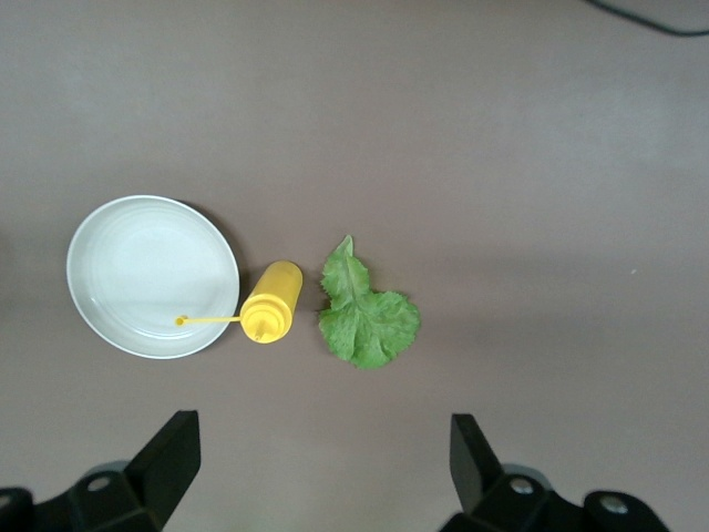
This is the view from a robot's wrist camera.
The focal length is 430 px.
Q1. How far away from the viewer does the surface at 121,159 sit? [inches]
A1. Somewhere near 19.3 inches.

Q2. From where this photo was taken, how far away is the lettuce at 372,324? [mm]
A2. Its depth is about 532 millimetres.

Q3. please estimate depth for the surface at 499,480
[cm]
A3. Looks like 10.8 centimetres.

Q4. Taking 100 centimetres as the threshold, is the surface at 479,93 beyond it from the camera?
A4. no

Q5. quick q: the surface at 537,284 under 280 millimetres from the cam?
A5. no

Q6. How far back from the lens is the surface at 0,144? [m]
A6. 0.483 metres.

